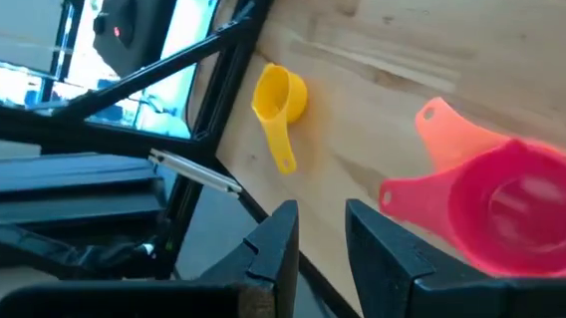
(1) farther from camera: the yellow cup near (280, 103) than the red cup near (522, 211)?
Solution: Yes.
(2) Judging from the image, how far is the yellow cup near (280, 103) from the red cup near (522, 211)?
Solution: ~295 mm.
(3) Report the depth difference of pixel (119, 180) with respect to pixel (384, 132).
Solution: ~2639 mm.
